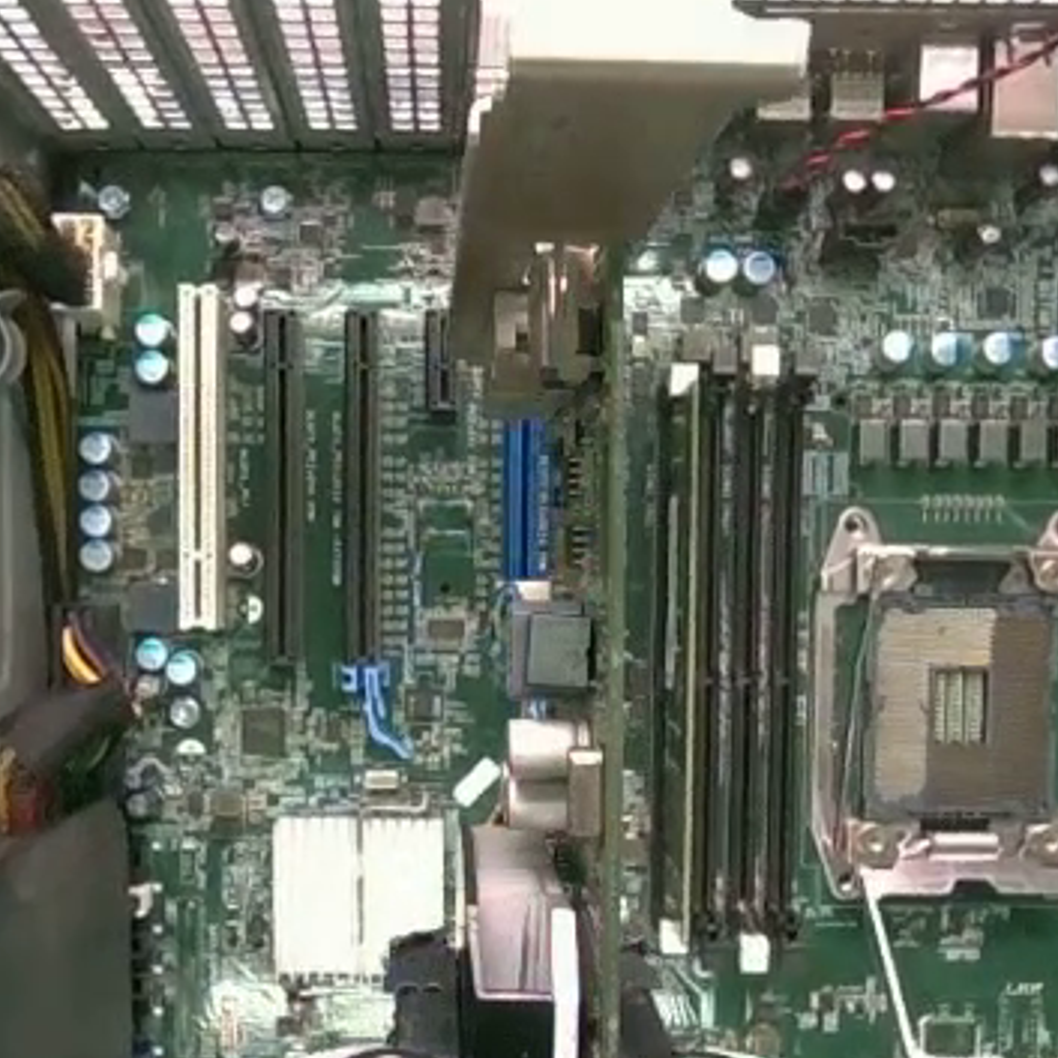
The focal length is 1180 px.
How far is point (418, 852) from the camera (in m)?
0.308
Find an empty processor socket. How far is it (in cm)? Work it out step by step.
Pixel: (960, 702)
Opposite edges: (953, 884), (961, 542)
Apparent size = √((961 - 953)² + (884 - 542)²) = 342 px
True size ≈ 8.8 cm
Distance from the camera = focal length · true size / apparent size = 1180 · 8.8 / 342 = 30.4 cm
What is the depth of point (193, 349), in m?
0.294
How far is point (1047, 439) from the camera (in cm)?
30.6
